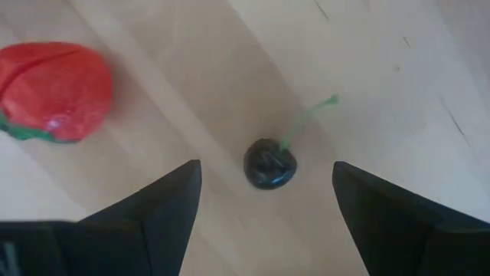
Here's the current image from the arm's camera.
Shifting the gripper to the camera's left: is that moving closer to the red strawberry at (53, 90)?
yes
If a hook dragged the red strawberry at (53, 90) horizontally until it reached the nearer side edge of the picture, would it move left or right?
left
